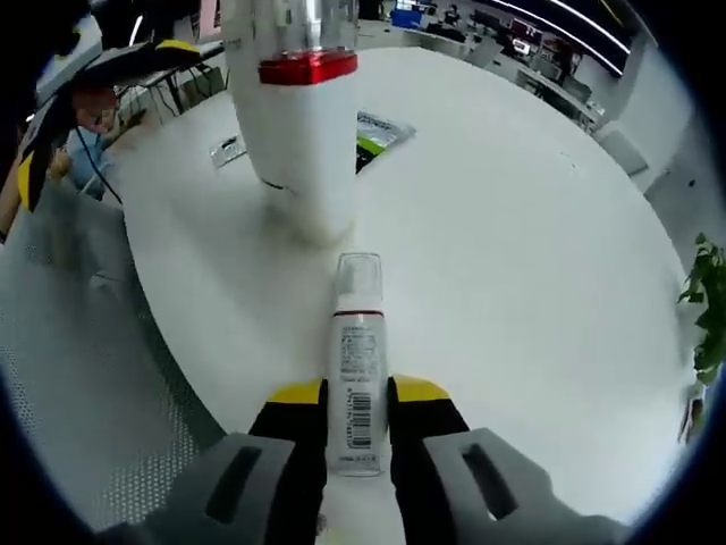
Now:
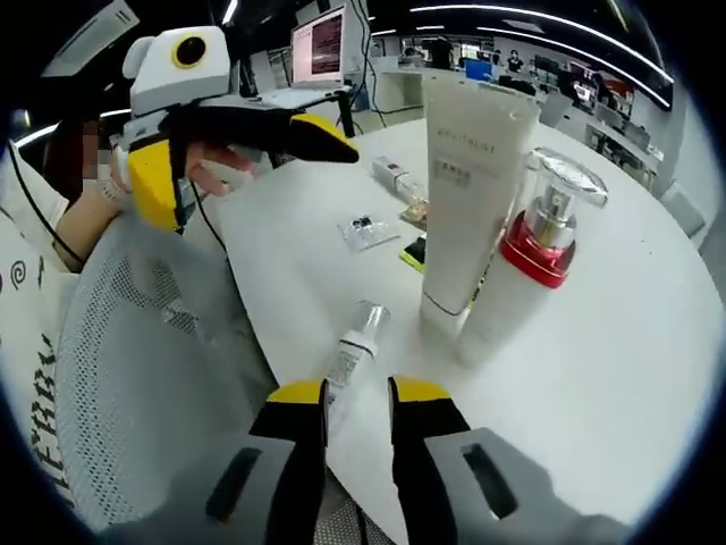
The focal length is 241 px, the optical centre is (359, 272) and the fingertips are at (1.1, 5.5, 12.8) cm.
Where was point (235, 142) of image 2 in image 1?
[116, 82]
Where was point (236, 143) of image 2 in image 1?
[117, 83]
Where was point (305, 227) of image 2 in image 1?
[183, 159]
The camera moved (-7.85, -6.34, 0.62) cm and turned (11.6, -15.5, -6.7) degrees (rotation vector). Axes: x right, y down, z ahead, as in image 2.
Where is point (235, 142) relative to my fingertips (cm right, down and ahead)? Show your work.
Match in image 1: (116, 82)
Lens distortion: too large to triangulate
Depth by eye ~ 13.5 cm
Right of the camera ~ -8.8 cm
Down from the camera ~ -9.2 cm
Offset = (right, down, depth) - fingertips = (-8.8, -9.2, 13.5) - (1.1, 5.5, 12.8) = (-9.9, -14.7, 0.7) cm
Would closing now pinch that exact spot? no
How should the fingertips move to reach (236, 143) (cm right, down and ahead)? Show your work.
Match in image 1: (117, 83)
Lens distortion: too large to triangulate
Depth by eye ~ 13.7 cm
Right of the camera ~ -8.8 cm
Down from the camera ~ -9.2 cm
Offset = (right, down, depth) - fingertips = (-8.8, -9.2, 13.7) - (1.1, 5.5, 12.8) = (-9.9, -14.7, 0.9) cm
Would closing now pinch that exact spot? no
